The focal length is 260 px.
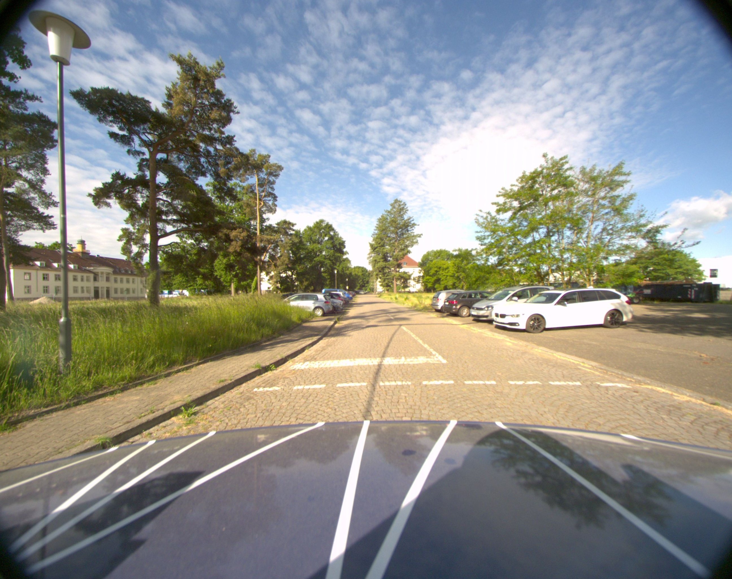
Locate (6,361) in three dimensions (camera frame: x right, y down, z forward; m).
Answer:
(-5.90, 1.12, 4.20)

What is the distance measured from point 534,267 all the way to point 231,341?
20.1 m

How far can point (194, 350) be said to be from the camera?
5.91m

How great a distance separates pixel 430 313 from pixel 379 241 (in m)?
62.7

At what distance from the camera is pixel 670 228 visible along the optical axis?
1543 centimetres

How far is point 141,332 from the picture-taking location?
5.86 metres

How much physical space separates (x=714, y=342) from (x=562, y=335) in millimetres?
3328

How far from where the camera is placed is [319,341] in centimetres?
860

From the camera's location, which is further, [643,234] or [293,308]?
[643,234]

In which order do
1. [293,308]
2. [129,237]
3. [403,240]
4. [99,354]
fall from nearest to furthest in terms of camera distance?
[99,354]
[293,308]
[129,237]
[403,240]

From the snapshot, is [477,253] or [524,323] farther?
[477,253]

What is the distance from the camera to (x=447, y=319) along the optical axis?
14.7 metres

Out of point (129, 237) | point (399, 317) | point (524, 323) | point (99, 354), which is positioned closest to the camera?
point (99, 354)

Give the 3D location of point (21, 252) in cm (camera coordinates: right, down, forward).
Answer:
(-4674, -540, 3467)

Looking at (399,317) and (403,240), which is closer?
(399,317)

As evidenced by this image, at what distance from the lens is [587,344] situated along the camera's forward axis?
7.56 m

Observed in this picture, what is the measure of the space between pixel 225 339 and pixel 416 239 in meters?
73.2

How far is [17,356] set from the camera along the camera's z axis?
13.8 ft

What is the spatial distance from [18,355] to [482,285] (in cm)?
2022

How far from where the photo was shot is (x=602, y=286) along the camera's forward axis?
18852 millimetres

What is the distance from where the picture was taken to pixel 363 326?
12.3 metres

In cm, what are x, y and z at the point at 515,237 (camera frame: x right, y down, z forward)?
(970, -357, 1687)

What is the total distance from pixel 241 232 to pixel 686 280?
35943 mm
